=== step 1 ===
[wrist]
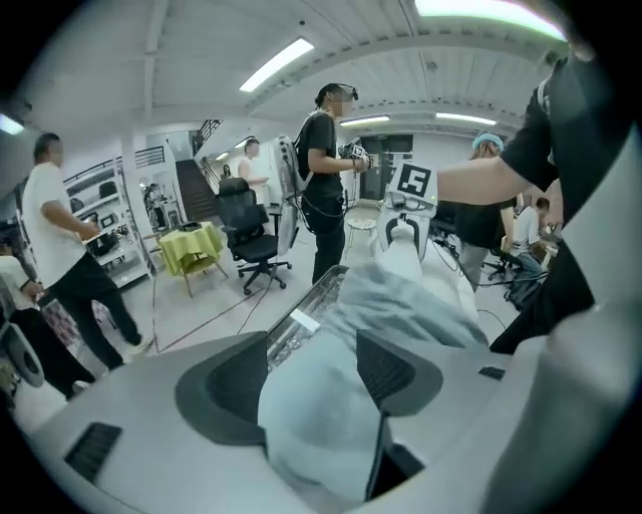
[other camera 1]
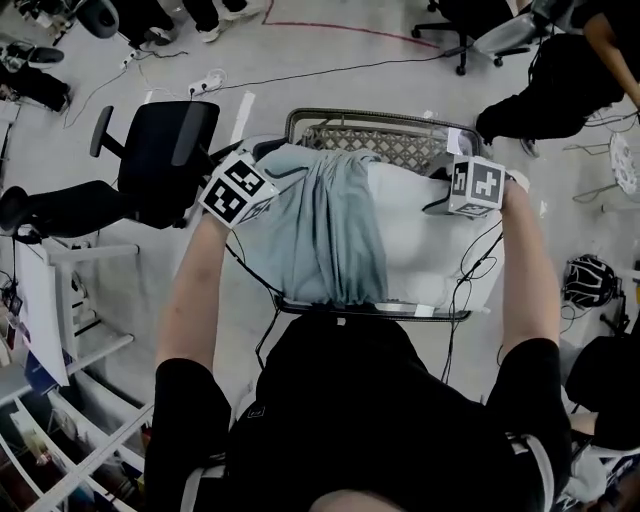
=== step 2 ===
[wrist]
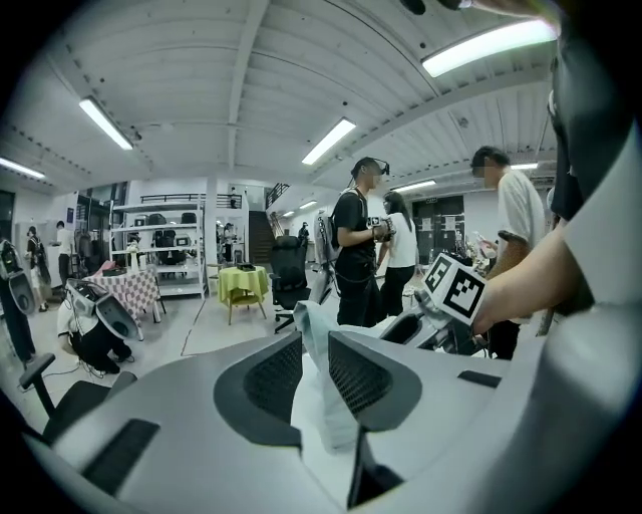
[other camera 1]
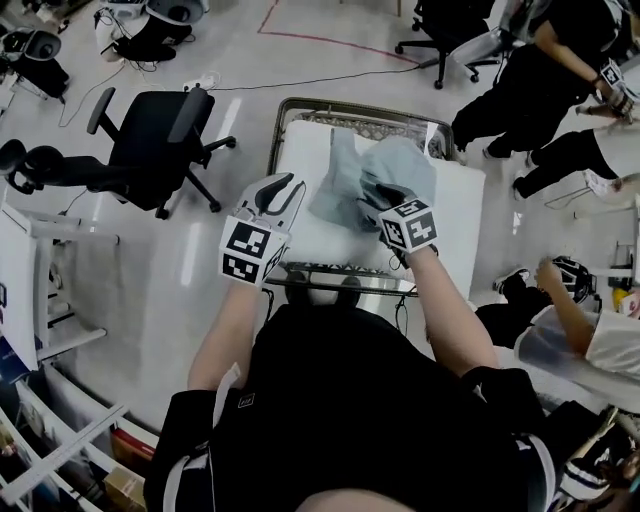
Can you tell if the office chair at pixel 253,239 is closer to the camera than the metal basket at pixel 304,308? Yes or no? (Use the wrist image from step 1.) No.
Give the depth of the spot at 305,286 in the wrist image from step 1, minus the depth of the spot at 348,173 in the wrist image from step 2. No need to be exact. -1.8 metres.
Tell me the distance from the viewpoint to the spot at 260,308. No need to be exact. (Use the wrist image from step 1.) 1.4 metres.
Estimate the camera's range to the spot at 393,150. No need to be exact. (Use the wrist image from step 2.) 2.4 metres.
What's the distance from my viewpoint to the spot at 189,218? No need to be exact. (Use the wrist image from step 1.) 3.8 metres.
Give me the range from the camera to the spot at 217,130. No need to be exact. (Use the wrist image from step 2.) 1.7 metres.
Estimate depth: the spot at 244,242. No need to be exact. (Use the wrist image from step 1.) 1.6 metres.
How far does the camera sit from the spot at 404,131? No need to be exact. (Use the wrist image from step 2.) 1.8 metres.
